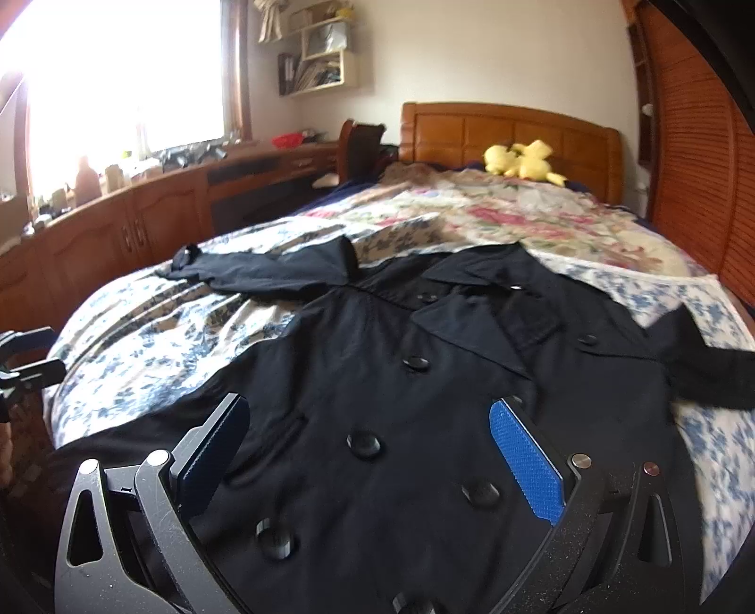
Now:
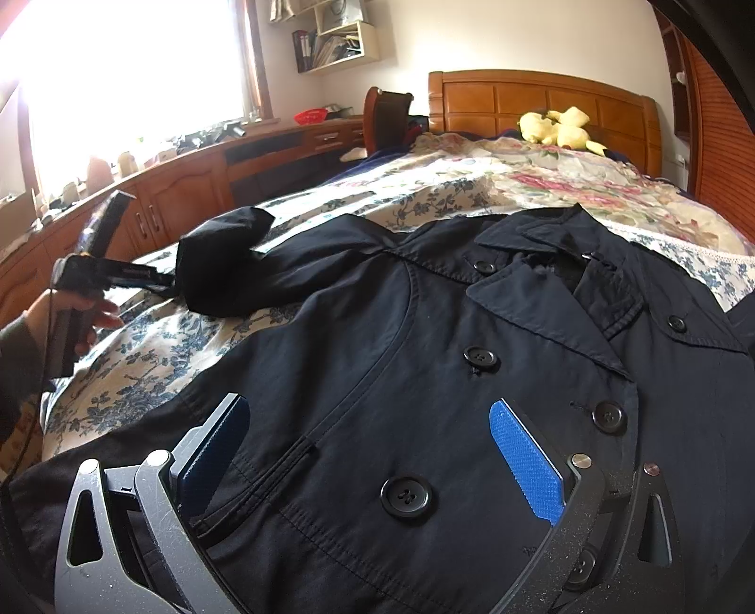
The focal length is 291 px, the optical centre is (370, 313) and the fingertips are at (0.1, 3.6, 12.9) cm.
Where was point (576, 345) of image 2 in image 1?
[490, 355]
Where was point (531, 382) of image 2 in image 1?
[451, 379]
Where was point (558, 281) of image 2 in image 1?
[485, 308]
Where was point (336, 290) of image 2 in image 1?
[313, 315]
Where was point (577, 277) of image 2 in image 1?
[502, 304]
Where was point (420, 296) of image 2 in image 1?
[375, 318]
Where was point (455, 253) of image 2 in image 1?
[405, 285]
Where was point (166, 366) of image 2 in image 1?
[179, 367]
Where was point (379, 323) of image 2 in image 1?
[346, 337]
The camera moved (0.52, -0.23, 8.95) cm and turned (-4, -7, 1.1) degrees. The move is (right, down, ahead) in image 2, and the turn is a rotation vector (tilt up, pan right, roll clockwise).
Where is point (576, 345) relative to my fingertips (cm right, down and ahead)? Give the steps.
In image 1: (490, 355)
Lens distortion: too large to triangulate
Estimated depth ≈ 17.3 cm
Right of the camera ≈ 15.1 cm
Down from the camera ≈ 2.3 cm
Offset = (right, down, depth) − fingertips = (15.1, 2.3, 17.3) − (0.1, 3.6, 12.9) = (15.0, -1.3, 4.4) cm
Between the fingers? no
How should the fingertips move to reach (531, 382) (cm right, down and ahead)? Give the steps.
In image 1: (451, 379)
Lens distortion: too large to triangulate
Estimated depth ≈ 15.8 cm
Right of the camera ≈ 10.0 cm
Down from the camera ≈ 4.3 cm
Offset = (right, down, depth) − fingertips = (10.0, 4.3, 15.8) − (0.1, 3.6, 12.9) = (9.9, 0.7, 2.9) cm
Between the fingers? no
